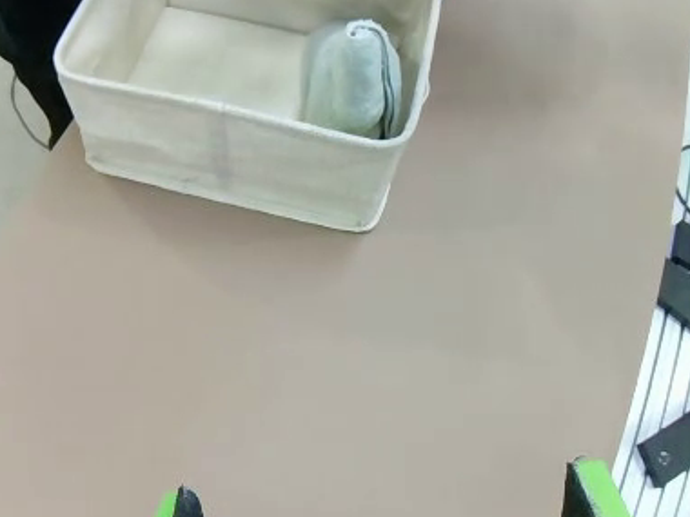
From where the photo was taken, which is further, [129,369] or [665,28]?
[665,28]

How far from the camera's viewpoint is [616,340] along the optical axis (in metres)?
0.592

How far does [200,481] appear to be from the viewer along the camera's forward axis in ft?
1.613

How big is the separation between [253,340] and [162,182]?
0.164 meters

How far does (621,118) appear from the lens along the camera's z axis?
0.695 meters

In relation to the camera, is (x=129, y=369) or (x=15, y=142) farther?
(x=15, y=142)

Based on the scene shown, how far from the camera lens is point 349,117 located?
0.492 m

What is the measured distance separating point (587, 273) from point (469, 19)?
31.8 cm

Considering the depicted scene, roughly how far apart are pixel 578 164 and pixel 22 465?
1.979ft

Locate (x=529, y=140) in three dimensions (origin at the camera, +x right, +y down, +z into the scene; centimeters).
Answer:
(19.2, -12.4, 66.1)

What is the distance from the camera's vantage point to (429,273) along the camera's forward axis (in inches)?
23.14

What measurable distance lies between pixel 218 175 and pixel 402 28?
0.240 meters

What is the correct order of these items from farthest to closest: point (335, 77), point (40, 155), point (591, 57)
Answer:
point (40, 155)
point (591, 57)
point (335, 77)

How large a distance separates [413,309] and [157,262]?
0.744 feet

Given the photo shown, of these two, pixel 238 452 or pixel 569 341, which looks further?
pixel 569 341

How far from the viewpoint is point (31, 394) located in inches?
19.50

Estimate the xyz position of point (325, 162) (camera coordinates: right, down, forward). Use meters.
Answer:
(-0.014, -0.073, 0.493)

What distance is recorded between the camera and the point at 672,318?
77.3cm

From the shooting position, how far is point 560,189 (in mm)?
644

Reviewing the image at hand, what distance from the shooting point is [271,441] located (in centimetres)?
51.2

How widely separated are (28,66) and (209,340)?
464 mm

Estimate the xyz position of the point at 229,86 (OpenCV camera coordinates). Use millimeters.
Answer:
(-112, -171, 628)

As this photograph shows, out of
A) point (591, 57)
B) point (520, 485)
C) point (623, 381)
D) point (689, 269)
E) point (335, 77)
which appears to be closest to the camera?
point (335, 77)
